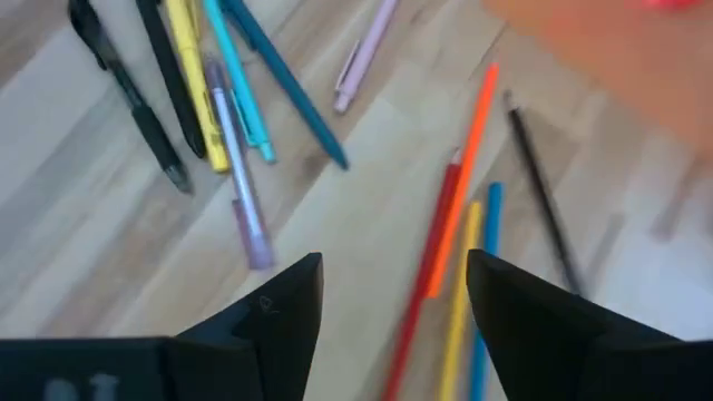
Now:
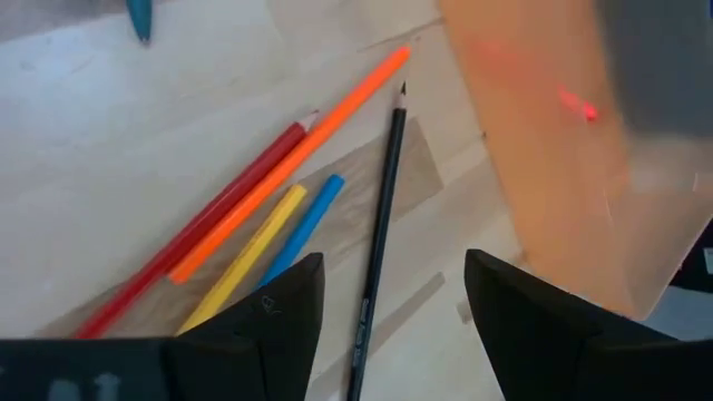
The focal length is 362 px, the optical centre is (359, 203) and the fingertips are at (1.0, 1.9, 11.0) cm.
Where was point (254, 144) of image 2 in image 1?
[431, 190]
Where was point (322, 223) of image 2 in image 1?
[502, 218]
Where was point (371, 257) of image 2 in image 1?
[552, 224]
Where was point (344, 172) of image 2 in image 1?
[498, 175]
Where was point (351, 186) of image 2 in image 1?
[508, 182]
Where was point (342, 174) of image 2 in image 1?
[497, 178]
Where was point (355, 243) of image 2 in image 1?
[534, 220]
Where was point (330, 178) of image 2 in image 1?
[491, 186]
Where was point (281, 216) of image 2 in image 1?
[472, 227]
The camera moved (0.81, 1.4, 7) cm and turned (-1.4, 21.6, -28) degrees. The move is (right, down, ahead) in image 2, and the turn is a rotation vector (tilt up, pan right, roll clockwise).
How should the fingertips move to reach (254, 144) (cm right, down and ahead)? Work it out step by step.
In image 1: (431, 190)
Lens distortion: small
Corrected for the turn = (431, 190) rotated by (1.4, -21.6, 28) degrees = (298, 184)
Disparity in x = 298 - 254 = 44 px
Pixels from centre = 298 - 359 = -61 px
Depth = (focal length · move right - pixels from centre · move ahead) / disparity = (362 · 0.81 - (-61) · 7) / 44 = (293.22 - (-427)) / 44 = 720.22 / 44 = 16.4 cm
Right of the camera = (x - centre x) · depth / focal length = (254 - 359) · 16.4 / 362 = -4.8 cm
Down from the camera = (y - centre y) · depth / focal length = (144 - 203) · 16.4 / 362 = -2.7 cm
Offset = (right, down, depth) - fingertips = (-4.8, -2.7, 16.4) - (1.0, 1.9, 11.0) = (-5.8, -4.6, 5.4) cm
Would the fingertips close on that exact spot? no
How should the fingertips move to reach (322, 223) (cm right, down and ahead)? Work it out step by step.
In image 1: (502, 218)
Lens distortion: small, but there's too little parallax to triangulate reliably
Depth ≈ 17.7 cm
Right of the camera = (x - centre x) · depth / focal length = (322 - 359) · 17.7 / 362 = -1.8 cm
Down from the camera = (y - centre y) · depth / focal length = (223 - 203) · 17.7 / 362 = 1.0 cm
Offset = (right, down, depth) - fingertips = (-1.8, 1.0, 17.7) - (1.0, 1.9, 11.0) = (-2.8, -0.9, 6.7) cm
Would the fingertips close on that exact spot? no
